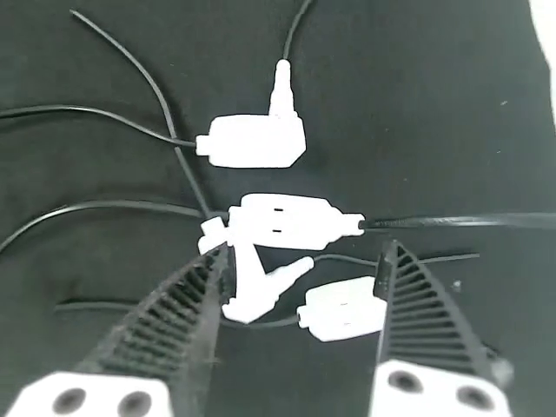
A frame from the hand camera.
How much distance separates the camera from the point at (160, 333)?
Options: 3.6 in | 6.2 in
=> 3.6 in
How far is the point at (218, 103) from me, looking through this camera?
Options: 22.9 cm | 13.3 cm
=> 22.9 cm
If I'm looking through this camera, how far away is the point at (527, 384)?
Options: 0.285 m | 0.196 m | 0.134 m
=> 0.285 m
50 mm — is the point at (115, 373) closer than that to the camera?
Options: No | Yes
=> No
